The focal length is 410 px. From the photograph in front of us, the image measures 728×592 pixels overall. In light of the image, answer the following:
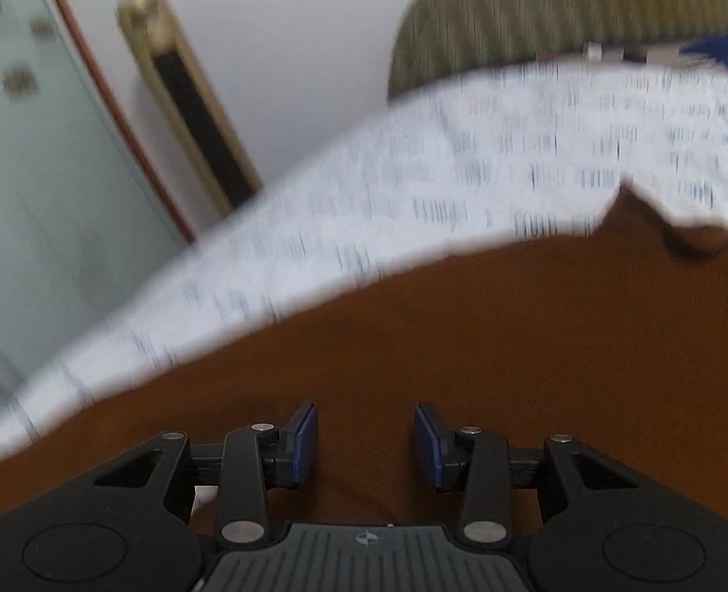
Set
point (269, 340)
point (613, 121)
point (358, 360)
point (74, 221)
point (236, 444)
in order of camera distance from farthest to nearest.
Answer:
1. point (74, 221)
2. point (613, 121)
3. point (269, 340)
4. point (358, 360)
5. point (236, 444)

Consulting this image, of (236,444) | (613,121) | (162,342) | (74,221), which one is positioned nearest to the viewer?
(236,444)

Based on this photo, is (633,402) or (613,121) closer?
(633,402)

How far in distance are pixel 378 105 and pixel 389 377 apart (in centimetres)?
101.8

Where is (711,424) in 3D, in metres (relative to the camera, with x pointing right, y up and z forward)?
(0.149, -0.053, 0.123)

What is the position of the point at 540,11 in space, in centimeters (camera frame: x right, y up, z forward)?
(47.8, 78.1, 85.0)

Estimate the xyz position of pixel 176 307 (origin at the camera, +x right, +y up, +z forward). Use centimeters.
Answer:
(-16.9, -0.9, 34.4)

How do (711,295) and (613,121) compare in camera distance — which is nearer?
(711,295)

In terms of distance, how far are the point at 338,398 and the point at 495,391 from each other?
8.1cm

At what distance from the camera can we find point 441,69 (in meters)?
0.958

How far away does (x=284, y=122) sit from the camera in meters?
1.067

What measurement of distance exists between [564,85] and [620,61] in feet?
1.592

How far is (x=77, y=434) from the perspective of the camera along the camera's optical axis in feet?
0.824

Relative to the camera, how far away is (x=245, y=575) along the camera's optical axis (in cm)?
4.4

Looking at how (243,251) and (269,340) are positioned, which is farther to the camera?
(243,251)

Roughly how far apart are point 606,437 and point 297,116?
1.113 m

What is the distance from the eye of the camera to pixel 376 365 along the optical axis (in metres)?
0.222

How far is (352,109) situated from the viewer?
3.481 ft

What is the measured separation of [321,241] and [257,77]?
2.895 ft

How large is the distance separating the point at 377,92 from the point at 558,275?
97.9 centimetres

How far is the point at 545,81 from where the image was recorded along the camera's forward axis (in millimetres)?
483

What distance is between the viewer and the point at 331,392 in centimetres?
21.7

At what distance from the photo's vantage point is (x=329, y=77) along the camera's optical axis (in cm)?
100.2
